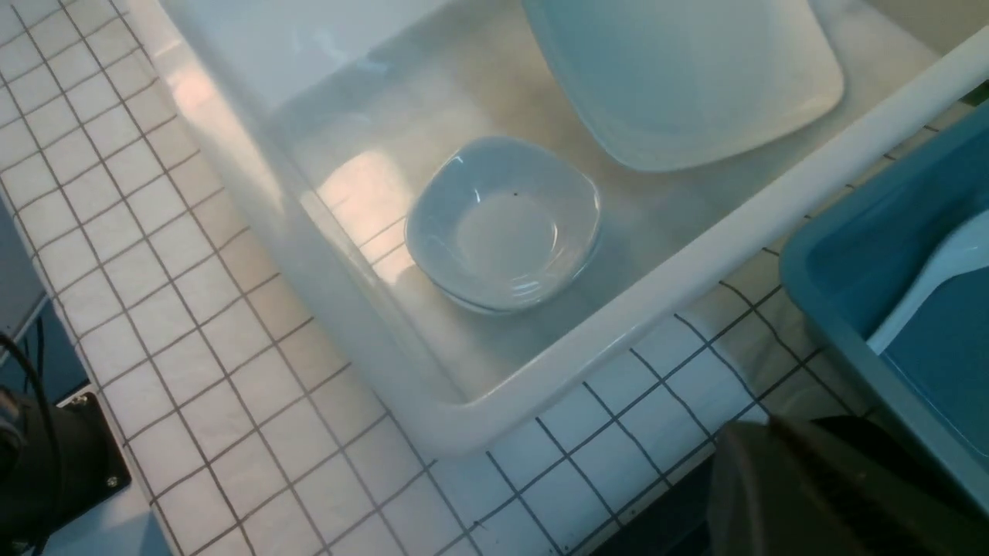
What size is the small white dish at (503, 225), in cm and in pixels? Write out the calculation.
Actual size ≈ 12.8 cm
Edge pixels: (455, 300), (554, 155)
Size in pixels = √((554 - 455)² + (300 - 155)²) = 176 px
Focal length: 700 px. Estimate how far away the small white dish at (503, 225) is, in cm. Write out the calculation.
Distance from the camera = focal length × actual size / size in pixels = 700 × 12.8 / 176 = 50.9 cm
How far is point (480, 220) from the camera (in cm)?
50.8
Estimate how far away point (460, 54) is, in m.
0.590
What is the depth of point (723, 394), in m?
0.454
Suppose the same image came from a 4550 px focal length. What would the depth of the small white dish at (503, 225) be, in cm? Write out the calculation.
Distance from the camera = focal length × actual size / size in pixels = 4550 × 12.8 / 176 = 330.9 cm
